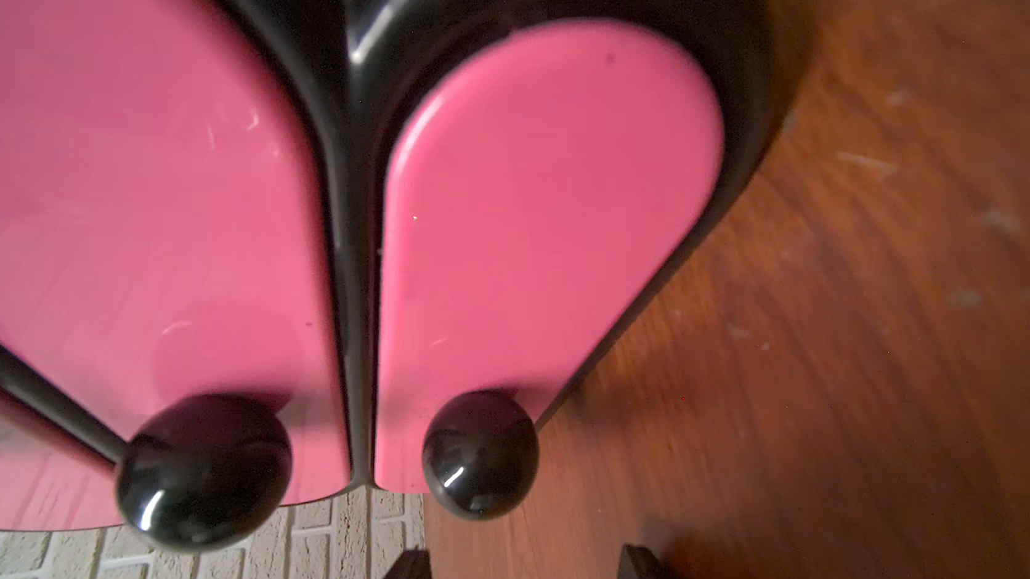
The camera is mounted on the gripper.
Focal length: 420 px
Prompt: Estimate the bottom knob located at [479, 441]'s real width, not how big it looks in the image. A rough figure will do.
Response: I'd estimate 1 inch.

